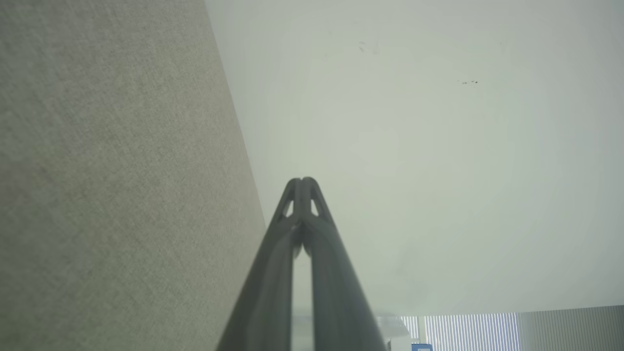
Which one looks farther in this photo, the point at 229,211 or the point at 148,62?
the point at 229,211

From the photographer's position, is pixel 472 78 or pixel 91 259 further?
pixel 472 78

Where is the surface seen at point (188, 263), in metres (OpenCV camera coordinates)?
(-0.119, 0.093, 0.229)

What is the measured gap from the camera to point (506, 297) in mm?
881

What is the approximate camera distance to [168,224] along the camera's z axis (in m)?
0.205

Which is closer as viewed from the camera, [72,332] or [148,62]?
[72,332]

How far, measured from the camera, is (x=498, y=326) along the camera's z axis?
96.3 cm

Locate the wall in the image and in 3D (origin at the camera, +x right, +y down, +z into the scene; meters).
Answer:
(438, 146), at (0.334, -0.054, 0.616)

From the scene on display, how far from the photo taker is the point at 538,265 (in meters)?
0.794

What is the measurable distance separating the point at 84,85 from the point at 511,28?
68.8cm

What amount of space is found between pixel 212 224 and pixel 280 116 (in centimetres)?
38.8

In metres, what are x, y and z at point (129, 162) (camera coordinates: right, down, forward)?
(-0.130, -0.004, 0.168)

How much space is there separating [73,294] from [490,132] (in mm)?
757

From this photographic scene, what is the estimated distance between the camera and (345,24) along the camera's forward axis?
1.608 feet

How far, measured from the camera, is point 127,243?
0.163 metres

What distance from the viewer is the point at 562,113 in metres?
0.538

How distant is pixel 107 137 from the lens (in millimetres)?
151

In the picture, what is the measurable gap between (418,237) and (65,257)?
0.825 m
